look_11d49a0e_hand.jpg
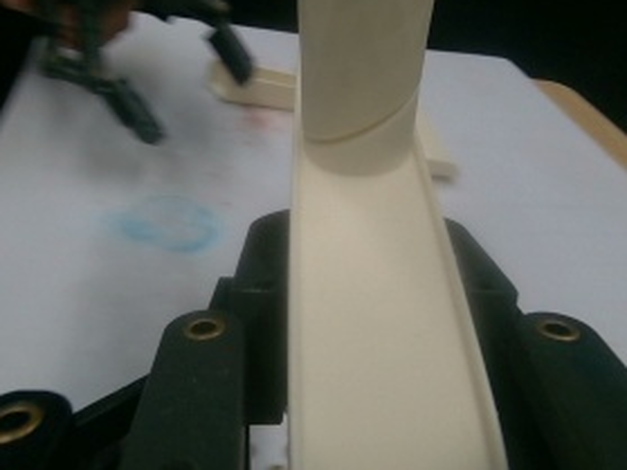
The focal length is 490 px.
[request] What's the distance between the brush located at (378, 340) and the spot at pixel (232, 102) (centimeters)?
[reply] 33.6
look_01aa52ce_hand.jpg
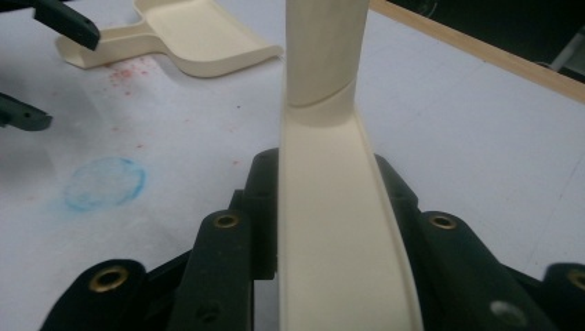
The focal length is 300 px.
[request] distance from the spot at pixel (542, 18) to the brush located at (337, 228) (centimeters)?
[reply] 173.8
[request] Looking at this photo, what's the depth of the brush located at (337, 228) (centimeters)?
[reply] 7.4
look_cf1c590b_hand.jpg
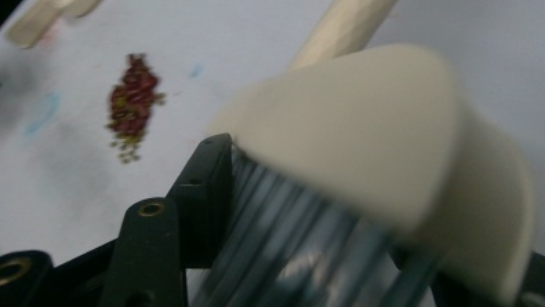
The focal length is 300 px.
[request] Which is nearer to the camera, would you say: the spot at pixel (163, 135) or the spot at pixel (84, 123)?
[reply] spot at pixel (163, 135)
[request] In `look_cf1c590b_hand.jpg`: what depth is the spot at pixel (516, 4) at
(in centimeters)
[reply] 14.3
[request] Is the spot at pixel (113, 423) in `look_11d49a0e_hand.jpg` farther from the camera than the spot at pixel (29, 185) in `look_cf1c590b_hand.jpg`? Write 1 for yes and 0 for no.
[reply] 0
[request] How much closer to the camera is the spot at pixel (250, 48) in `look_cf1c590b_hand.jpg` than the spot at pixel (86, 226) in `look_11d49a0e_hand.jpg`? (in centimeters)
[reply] 4.6
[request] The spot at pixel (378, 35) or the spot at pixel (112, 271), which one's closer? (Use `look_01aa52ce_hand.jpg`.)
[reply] spot at pixel (112, 271)
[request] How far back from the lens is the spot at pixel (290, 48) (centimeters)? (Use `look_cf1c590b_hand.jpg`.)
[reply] 19.5
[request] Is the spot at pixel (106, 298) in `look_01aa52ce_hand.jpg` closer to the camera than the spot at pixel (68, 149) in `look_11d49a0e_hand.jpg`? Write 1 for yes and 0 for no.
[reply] 1
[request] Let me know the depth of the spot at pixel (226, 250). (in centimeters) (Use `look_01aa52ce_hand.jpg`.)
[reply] 6.2
